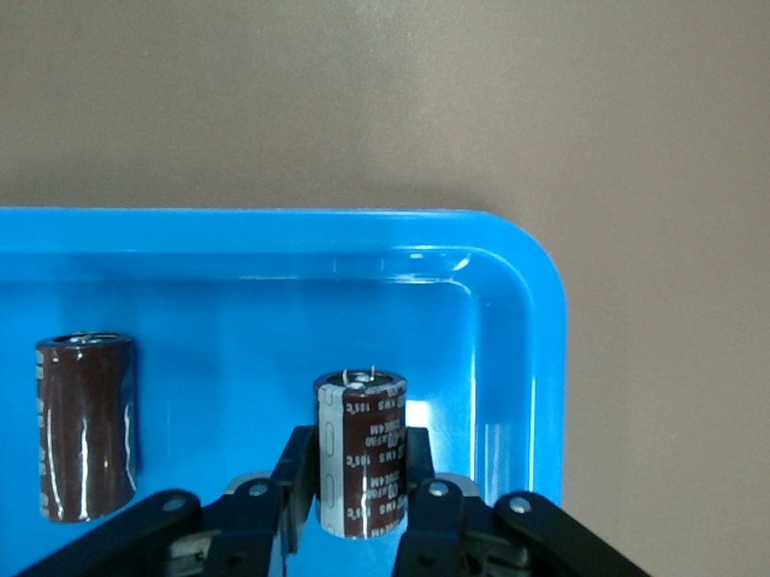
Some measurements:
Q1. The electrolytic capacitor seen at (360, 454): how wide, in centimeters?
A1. 2.6

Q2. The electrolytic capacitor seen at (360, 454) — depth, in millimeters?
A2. 136

